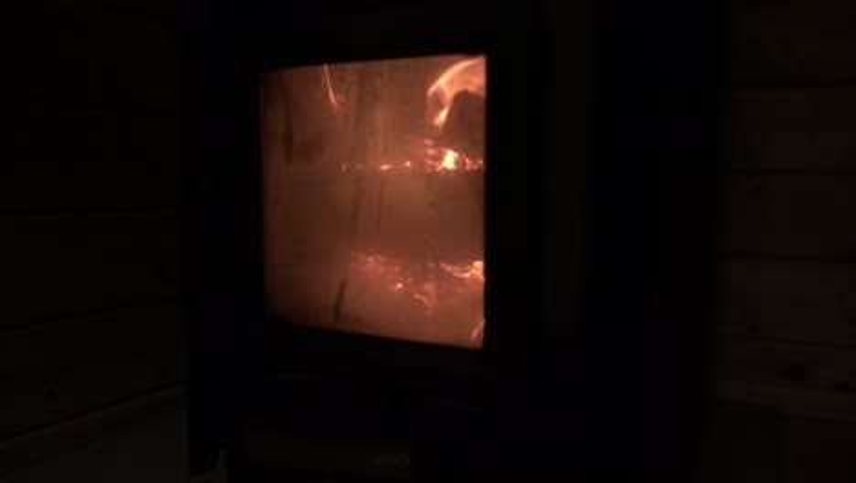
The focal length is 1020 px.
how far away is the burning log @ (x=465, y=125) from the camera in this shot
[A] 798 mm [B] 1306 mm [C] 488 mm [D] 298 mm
B
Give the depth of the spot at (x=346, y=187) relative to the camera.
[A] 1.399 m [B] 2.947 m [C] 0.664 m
A
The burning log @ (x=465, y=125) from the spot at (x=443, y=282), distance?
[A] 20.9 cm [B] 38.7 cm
A
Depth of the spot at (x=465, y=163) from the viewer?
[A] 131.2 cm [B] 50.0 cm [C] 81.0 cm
A
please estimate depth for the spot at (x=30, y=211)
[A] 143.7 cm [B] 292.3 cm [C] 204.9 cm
A
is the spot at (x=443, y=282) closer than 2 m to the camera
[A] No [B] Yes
B
